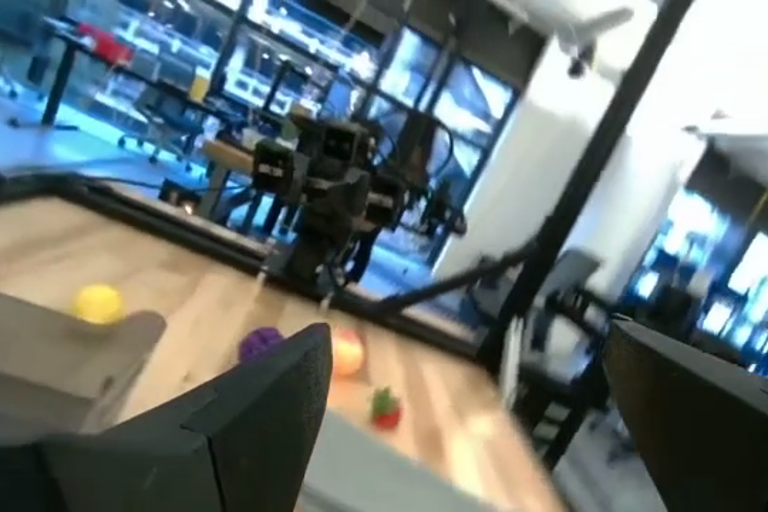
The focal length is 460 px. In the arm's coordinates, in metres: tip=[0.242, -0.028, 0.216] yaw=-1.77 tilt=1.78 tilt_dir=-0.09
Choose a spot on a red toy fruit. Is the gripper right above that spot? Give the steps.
Red toy fruit: at (384, 403)
Spot straight below the gripper: below the image
Gap right in the image: about 0.034 m
Gap up in the image: about 0.364 m
Image right, in the arm's axes = (cos(yaw), sin(yaw)) = (cos(-1.77), sin(-1.77)) = (-0.198, -0.980)
Image up, in the arm's axes = (-sin(yaw), cos(yaw)) = (0.980, -0.198)
Move = gap right * image right + gap up * image up = 0.034 * (-0.198, -0.980) + 0.364 * (0.980, -0.198) = (0.350, -0.105) m
Goal = tip + move = (0.242, -0.028) + (0.350, -0.105) = (0.592, -0.133) m
Length of the move = sqrt(0.350^2 + (-0.105)^2) = 0.365 m
Lined up (within 0.02 m)? 0.365 >= 0.02, so no
